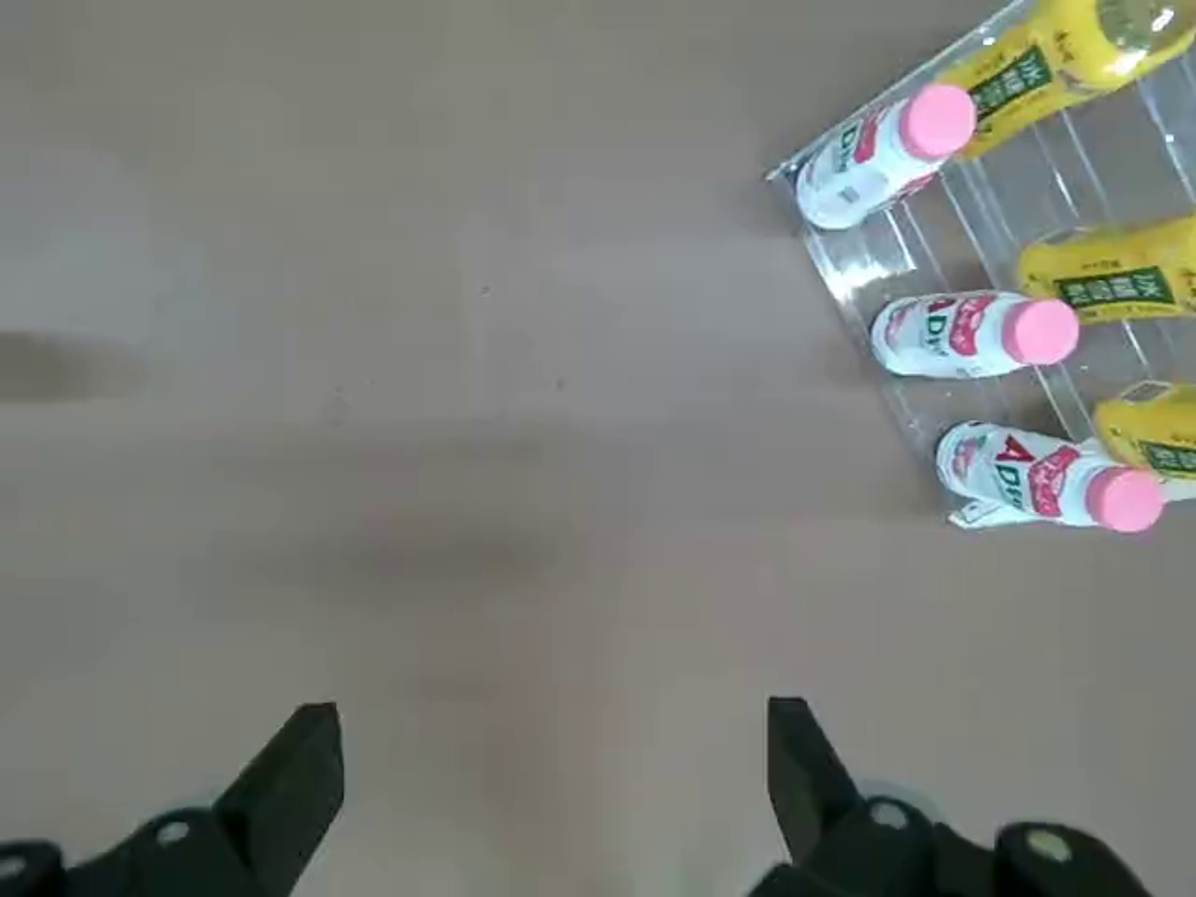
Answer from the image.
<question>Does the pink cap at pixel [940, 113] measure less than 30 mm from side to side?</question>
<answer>No</answer>
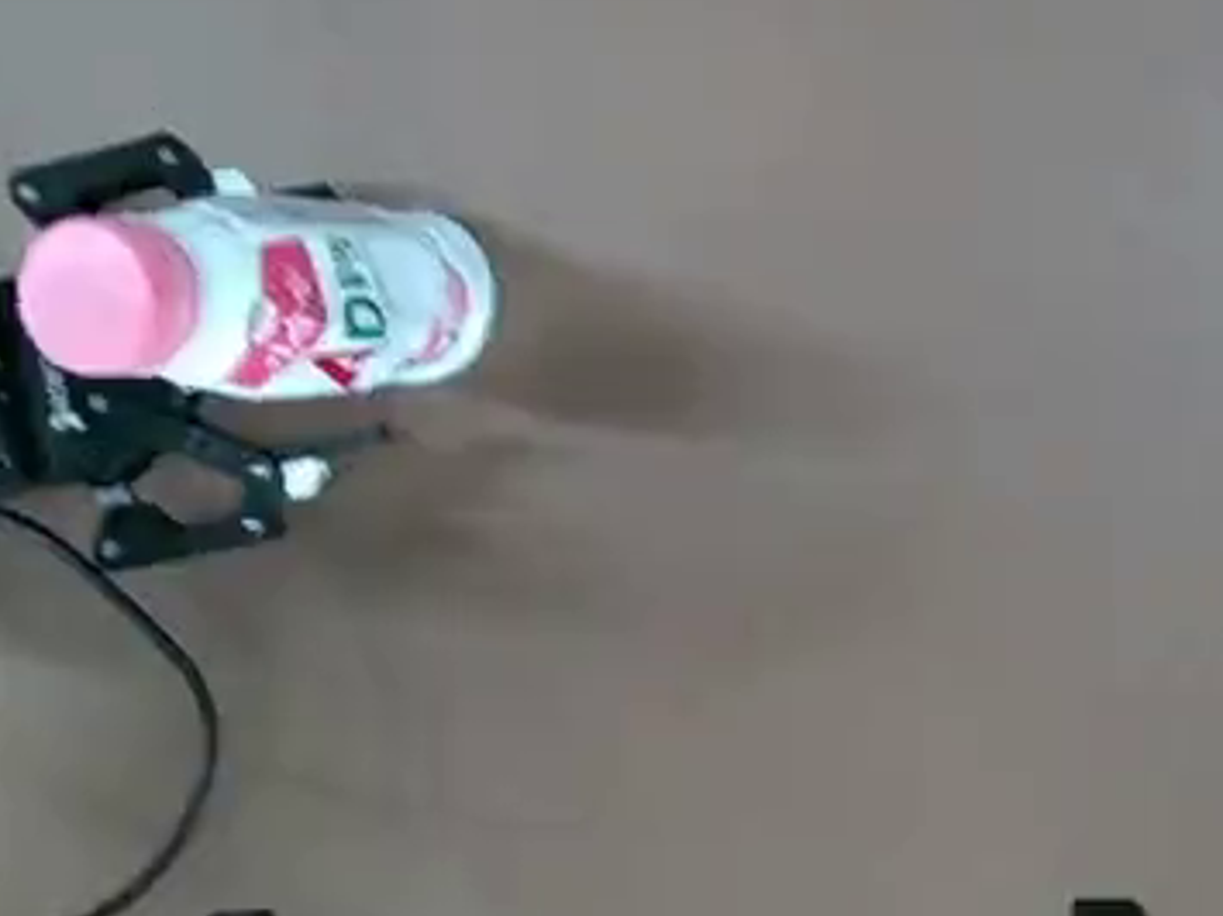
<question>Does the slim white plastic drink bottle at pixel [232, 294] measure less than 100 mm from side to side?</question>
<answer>Yes</answer>
